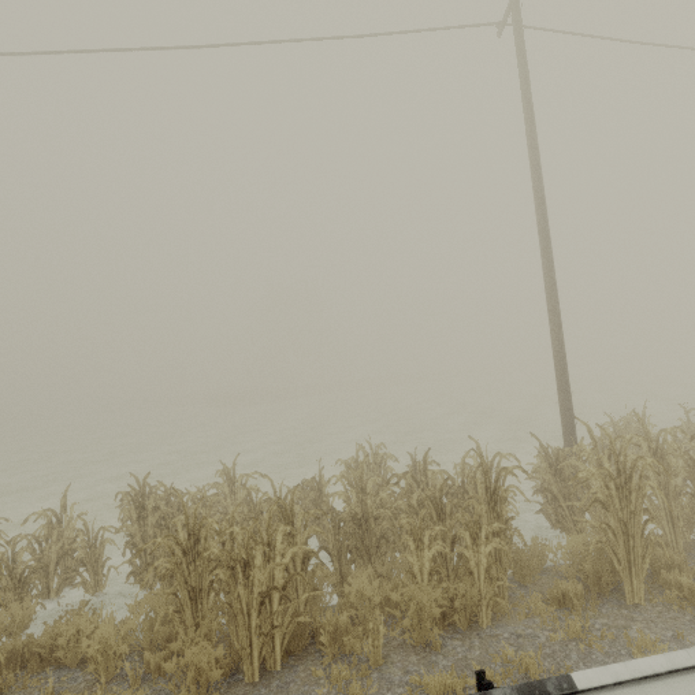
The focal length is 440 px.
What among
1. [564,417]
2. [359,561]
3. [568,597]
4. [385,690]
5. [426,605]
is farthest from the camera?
[564,417]

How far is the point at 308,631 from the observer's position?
4.67m

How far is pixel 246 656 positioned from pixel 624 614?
4.16 metres

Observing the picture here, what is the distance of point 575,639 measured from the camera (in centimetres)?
438

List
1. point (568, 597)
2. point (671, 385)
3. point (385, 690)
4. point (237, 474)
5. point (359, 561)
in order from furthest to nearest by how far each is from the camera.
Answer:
point (671, 385)
point (237, 474)
point (359, 561)
point (568, 597)
point (385, 690)

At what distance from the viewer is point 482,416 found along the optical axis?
26.5 m

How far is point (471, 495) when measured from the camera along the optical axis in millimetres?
5650

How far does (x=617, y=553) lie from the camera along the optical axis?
5.11 m

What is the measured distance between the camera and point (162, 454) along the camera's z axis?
2448cm

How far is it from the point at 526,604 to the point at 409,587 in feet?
5.05

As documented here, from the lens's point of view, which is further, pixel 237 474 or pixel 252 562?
pixel 237 474

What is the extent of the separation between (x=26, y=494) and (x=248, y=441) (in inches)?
444

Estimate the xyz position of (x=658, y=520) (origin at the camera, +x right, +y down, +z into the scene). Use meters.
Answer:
(4.53, 2.55, 6.14)

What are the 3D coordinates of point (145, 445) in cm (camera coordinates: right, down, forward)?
(-1335, 664, 2891)

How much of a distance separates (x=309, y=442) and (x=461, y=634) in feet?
62.3

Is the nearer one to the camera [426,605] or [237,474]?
[426,605]

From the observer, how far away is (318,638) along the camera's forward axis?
4.69 meters

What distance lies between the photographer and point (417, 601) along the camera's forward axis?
4.82m

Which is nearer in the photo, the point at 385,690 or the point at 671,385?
the point at 385,690

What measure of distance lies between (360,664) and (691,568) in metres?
4.61
